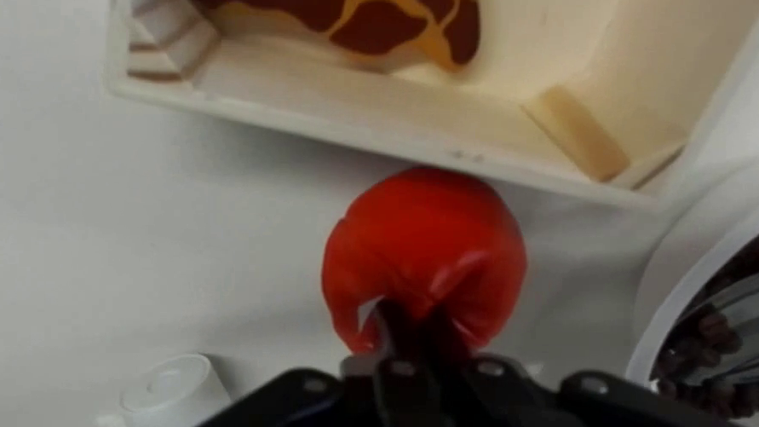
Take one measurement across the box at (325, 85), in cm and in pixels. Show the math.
Real span ≈ 13.2 cm
Edge pixels: (107, 85), (722, 85)
Span in pixels = 722 - 107 = 615 px
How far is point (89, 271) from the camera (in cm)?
22.9
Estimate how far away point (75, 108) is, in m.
0.196
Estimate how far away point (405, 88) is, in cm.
18.0
